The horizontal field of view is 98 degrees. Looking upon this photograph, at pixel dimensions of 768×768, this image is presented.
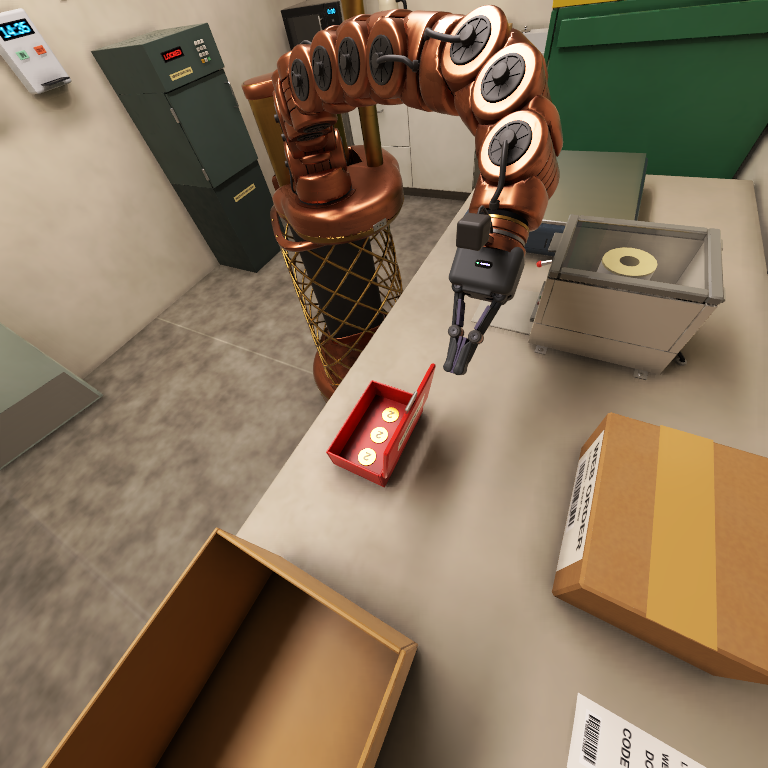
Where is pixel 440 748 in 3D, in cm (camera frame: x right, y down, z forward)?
(5.4, 35.1, 32.1)

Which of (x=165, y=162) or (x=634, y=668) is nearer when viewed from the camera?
(x=634, y=668)

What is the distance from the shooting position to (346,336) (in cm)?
162.4

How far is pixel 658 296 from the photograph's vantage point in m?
0.436

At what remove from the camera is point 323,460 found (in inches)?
20.39

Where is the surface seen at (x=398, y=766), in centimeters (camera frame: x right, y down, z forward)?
(1.4, 36.5, 31.8)

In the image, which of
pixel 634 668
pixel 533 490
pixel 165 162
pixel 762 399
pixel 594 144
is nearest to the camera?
pixel 634 668

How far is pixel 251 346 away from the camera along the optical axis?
2024 millimetres

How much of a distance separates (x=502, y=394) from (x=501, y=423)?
54 mm

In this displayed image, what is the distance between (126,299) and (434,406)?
2.424 metres

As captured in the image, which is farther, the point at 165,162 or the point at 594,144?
the point at 165,162

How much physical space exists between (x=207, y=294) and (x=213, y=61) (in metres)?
1.301

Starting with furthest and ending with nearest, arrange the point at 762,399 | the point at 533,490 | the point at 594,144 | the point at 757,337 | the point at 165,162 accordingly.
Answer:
the point at 165,162, the point at 594,144, the point at 757,337, the point at 762,399, the point at 533,490

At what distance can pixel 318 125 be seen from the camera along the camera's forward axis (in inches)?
25.29

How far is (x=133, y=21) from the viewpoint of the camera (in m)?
1.776

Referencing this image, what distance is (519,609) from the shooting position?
376 mm

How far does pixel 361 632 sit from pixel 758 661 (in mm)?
344

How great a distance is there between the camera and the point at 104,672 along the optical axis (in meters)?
1.150

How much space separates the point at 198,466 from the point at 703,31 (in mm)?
2152

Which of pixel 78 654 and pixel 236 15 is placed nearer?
pixel 78 654

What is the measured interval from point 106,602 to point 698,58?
246.8 centimetres

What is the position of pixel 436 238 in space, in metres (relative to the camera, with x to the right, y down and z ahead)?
(0.383, -1.063, 2.435)

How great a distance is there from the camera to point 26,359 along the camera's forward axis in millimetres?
1604
